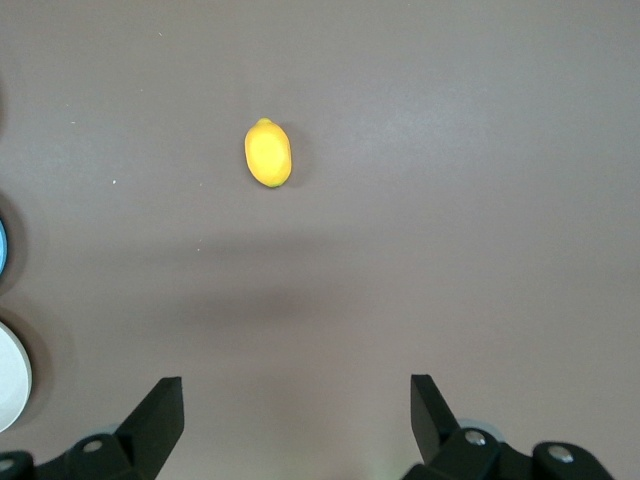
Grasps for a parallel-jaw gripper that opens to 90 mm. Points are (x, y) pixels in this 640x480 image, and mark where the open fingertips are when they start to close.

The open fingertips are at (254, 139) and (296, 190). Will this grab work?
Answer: No

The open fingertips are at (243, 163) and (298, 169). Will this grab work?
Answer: Yes

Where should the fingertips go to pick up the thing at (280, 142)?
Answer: [[241, 153], [299, 153]]

